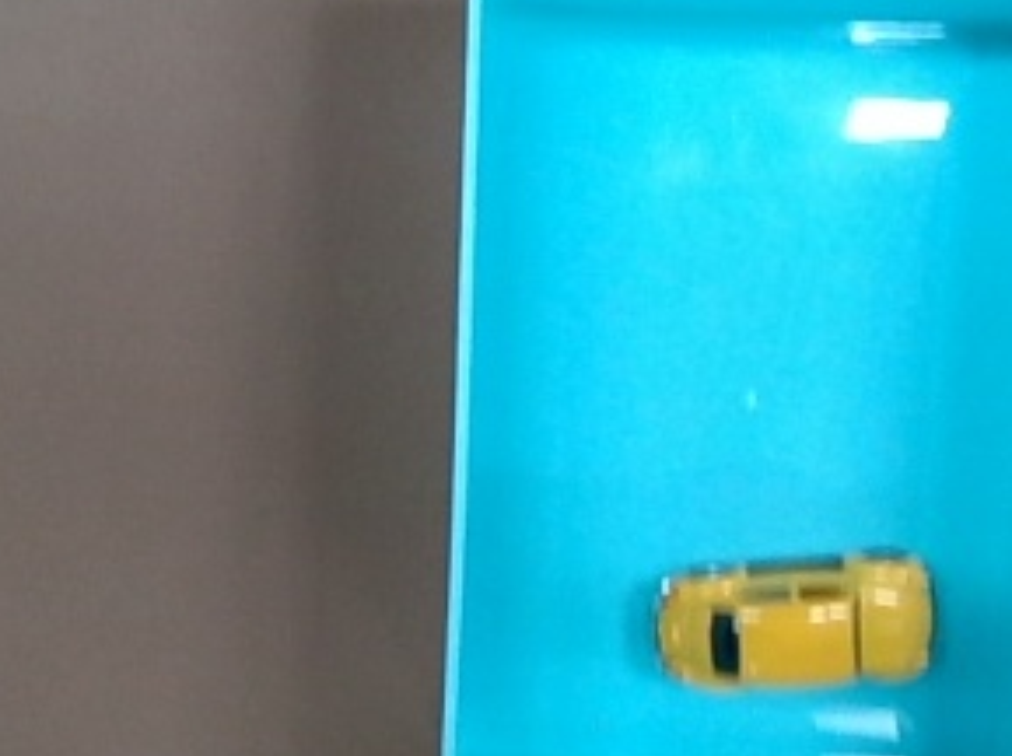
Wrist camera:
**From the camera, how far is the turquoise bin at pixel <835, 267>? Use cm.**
52.9

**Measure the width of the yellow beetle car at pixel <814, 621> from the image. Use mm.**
46

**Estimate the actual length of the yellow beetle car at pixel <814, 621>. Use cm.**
10.5

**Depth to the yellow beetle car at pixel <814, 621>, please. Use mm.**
511

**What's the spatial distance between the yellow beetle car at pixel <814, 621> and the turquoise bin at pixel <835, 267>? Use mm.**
137

